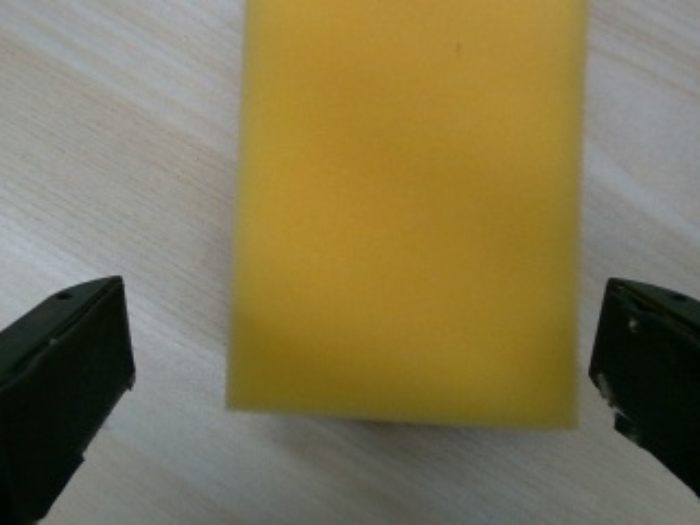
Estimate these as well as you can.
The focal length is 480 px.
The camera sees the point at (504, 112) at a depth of 10.0 cm.
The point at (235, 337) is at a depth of 11.4 cm.
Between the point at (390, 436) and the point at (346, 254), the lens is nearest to the point at (346, 254).
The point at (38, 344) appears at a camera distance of 6.2 cm.
